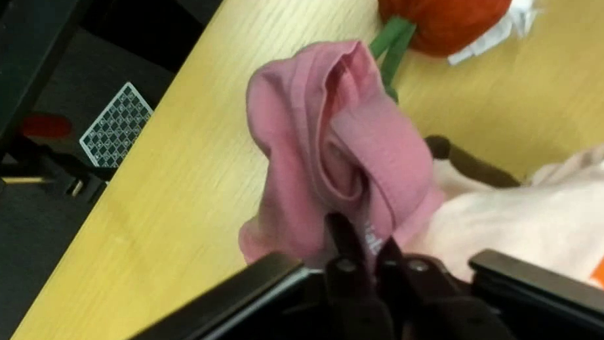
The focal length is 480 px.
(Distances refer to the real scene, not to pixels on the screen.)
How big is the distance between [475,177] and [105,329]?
1.038 ft

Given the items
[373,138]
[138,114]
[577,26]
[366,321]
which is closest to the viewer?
[366,321]

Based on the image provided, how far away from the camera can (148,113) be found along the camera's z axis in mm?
1033

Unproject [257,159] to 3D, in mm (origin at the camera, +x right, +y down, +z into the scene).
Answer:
(-35, -8, 371)

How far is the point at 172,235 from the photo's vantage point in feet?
1.246

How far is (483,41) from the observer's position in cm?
34.4

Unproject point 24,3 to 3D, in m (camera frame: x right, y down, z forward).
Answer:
(-0.163, -0.098, 0.280)

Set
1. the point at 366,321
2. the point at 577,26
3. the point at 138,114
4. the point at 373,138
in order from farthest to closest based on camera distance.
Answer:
the point at 138,114 > the point at 577,26 > the point at 373,138 > the point at 366,321

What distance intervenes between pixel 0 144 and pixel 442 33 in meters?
0.285

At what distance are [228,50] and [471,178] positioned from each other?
0.203 m

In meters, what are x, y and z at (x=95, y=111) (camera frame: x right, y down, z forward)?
(-0.479, -0.136, 1.101)

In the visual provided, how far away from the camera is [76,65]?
1102 millimetres

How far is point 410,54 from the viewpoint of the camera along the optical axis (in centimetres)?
35.9

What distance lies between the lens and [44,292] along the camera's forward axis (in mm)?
391

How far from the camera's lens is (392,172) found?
15.7cm

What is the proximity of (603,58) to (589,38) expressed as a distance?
0.017 meters

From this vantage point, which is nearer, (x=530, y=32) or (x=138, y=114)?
(x=530, y=32)

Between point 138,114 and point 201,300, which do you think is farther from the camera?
point 138,114

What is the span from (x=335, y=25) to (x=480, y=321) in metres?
0.300

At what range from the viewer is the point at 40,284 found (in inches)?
46.08

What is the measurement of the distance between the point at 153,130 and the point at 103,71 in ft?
2.670

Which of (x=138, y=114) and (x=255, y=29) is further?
(x=138, y=114)

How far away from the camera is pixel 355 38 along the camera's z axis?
0.369 meters
